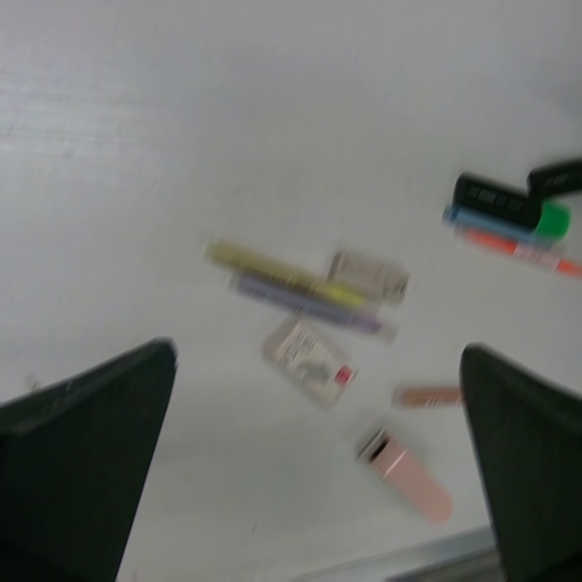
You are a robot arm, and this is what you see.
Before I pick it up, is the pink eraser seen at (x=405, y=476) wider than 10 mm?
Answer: Yes
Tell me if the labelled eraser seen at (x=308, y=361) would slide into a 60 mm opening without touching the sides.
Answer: Yes
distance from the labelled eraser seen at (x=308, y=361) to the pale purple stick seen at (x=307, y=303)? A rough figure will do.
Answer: Approx. 36 mm
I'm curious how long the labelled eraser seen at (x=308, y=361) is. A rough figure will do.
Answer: Approx. 58 mm
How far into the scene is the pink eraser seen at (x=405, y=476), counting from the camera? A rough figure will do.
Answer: Approx. 307 mm
